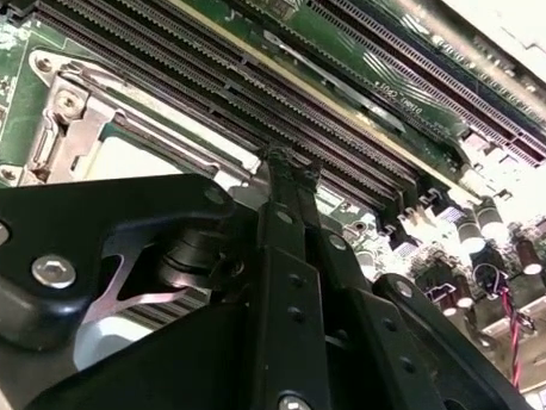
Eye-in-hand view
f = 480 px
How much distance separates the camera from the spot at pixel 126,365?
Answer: That's 6.4 cm.
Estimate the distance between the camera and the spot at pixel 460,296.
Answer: It's 19.1 cm away.
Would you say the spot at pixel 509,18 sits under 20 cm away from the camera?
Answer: yes
